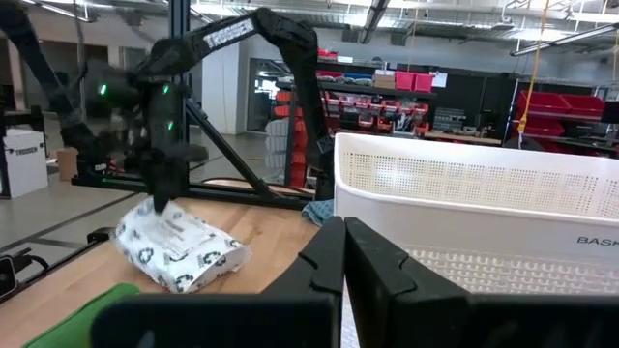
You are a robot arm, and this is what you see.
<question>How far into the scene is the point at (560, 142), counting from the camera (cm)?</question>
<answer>Around 333.7 centimetres.</answer>
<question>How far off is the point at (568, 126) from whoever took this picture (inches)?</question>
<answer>Around 134.7 inches.</answer>
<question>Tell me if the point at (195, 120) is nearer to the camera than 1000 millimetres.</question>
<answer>Yes.</answer>
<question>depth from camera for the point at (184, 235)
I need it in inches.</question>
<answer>Around 17.8 inches.</answer>
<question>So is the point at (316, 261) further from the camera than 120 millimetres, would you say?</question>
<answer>No.</answer>
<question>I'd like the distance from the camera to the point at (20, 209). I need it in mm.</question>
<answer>Around 2547 millimetres.</answer>
